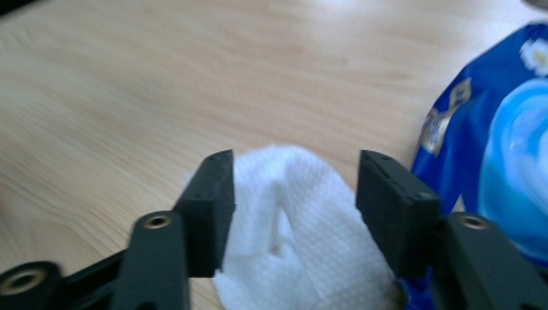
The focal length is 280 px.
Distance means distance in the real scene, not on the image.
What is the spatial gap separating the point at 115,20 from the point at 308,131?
283mm

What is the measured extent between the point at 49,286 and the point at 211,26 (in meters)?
0.29

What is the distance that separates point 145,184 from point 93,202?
0.03m

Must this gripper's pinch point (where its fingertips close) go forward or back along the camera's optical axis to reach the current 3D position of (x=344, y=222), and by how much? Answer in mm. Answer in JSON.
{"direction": "forward", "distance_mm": 27}

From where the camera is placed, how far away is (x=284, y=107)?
8.03 inches

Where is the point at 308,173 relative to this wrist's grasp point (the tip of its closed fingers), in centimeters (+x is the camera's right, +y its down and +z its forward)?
(1.0, 0.4, 4.2)

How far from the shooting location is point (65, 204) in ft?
0.56

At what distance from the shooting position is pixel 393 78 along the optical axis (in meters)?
0.21

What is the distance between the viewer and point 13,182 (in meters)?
0.18

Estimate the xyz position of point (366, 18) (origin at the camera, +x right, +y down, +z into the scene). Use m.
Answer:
(0.090, -0.132, 0.270)

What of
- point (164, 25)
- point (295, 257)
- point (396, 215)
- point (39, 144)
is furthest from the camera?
point (164, 25)

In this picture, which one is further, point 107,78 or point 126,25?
point 126,25

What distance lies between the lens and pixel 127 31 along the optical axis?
11.89 inches

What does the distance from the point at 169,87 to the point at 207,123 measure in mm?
60

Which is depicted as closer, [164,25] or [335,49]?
[335,49]

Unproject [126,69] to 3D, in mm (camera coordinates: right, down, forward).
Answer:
(-135, -79, 256)

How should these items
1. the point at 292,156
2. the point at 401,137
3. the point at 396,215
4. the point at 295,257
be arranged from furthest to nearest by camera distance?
the point at 401,137 → the point at 292,156 → the point at 295,257 → the point at 396,215

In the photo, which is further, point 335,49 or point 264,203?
point 335,49

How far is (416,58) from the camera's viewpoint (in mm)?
225

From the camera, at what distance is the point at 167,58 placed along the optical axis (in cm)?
26.0

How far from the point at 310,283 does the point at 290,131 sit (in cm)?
9.8

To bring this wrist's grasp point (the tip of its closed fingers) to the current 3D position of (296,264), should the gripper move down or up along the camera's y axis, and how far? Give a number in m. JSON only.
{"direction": "down", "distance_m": 0.043}

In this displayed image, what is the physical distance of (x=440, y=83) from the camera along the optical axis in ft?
0.67

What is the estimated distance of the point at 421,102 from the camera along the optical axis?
19.5cm

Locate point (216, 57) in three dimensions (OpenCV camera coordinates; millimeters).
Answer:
(-51, -88, 253)

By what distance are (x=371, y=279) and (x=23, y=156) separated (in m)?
0.24

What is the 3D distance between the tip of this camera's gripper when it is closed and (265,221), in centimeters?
4.0
